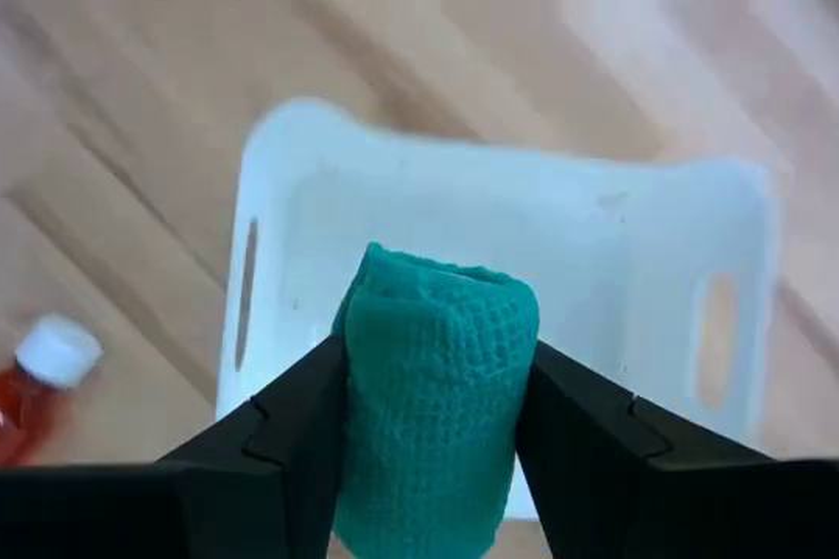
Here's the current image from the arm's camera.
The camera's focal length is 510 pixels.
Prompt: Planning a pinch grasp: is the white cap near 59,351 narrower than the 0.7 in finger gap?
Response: Nope.

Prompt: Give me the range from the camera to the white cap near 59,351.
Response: 21.8 cm.

